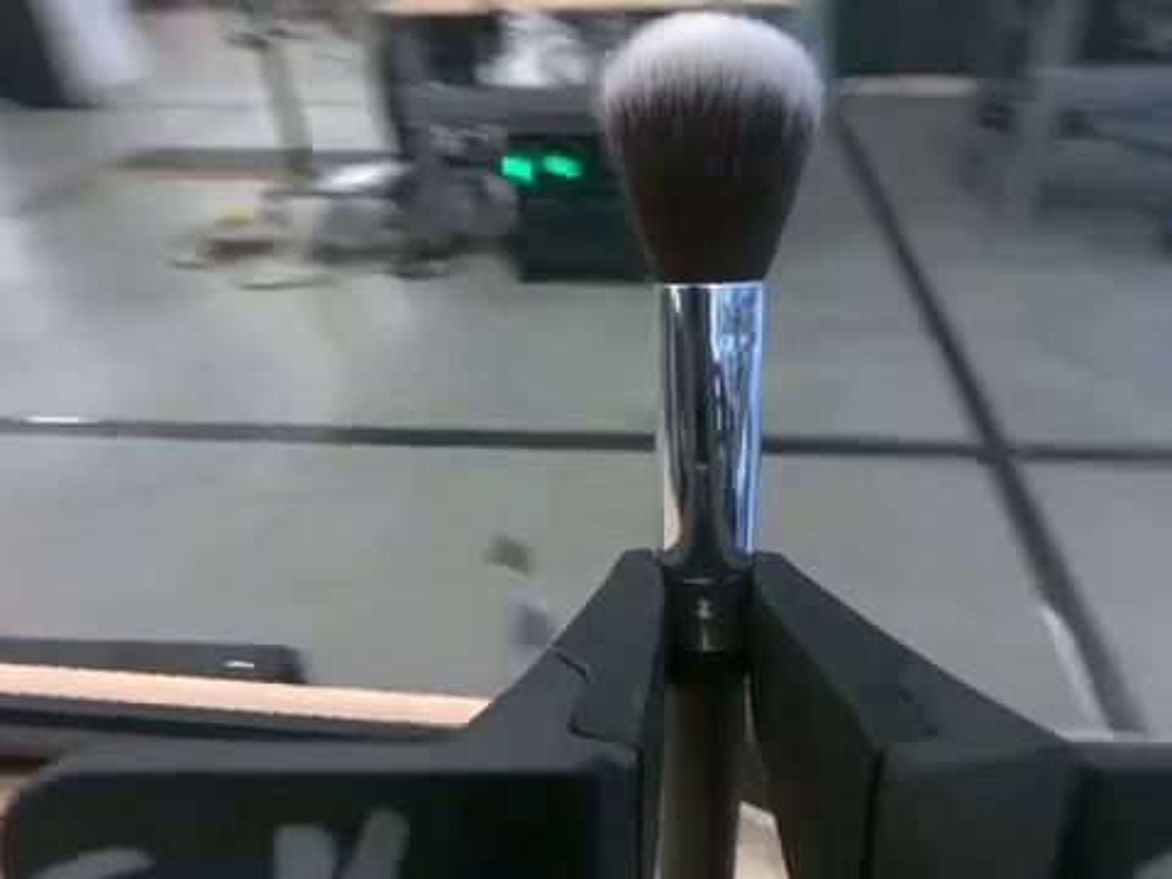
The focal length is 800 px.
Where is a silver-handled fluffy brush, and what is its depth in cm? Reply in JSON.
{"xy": [709, 76], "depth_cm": 8.4}
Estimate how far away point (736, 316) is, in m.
0.090
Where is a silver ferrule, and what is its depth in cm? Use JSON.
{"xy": [709, 313], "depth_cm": 8.9}
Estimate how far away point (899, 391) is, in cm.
202.8
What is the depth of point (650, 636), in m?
0.079
